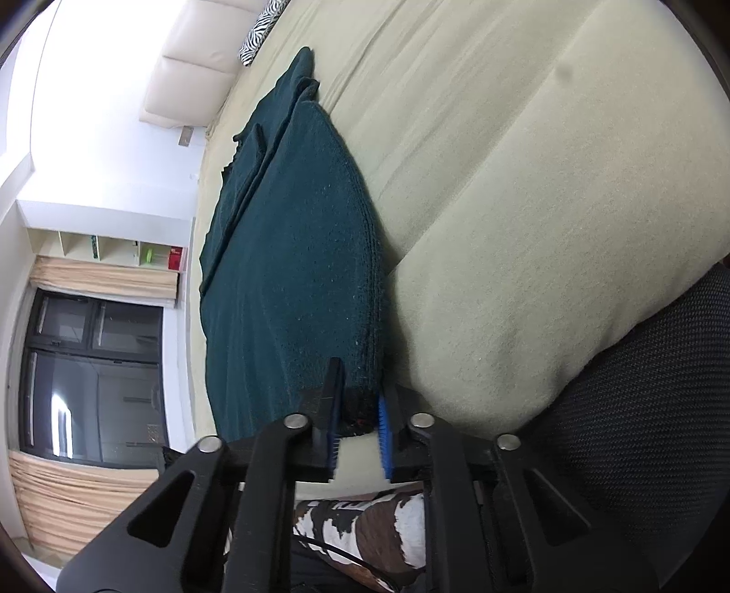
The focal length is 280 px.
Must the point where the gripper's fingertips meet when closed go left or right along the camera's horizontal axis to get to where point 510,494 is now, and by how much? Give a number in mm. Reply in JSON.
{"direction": "right", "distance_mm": 34}

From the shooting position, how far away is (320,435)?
74 millimetres

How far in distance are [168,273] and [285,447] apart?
3225mm

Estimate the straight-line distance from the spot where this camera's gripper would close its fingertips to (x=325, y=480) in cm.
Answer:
6.6

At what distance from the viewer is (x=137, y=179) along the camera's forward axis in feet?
5.628

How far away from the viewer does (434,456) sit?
6.2 cm

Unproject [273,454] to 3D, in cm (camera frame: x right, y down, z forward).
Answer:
(-2.3, 3.9, 6.2)

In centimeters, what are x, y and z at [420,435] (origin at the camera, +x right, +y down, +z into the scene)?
(1.6, 3.8, 7.2)

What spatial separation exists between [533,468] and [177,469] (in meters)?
0.093

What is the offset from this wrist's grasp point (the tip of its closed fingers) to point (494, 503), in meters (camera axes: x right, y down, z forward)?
(0.033, 0.017, -0.076)

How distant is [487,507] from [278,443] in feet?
0.197

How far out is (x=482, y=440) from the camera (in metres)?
0.073

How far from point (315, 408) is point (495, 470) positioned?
0.059 meters

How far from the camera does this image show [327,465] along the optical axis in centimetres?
6.4

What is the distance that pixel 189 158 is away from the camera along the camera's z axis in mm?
1819

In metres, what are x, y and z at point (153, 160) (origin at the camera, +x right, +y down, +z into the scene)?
(-1.783, -1.180, 1.685)

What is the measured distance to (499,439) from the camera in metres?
0.068

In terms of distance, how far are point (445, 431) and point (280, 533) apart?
0.052 m

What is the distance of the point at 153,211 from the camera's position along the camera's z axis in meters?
1.931

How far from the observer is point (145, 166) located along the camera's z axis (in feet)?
5.519
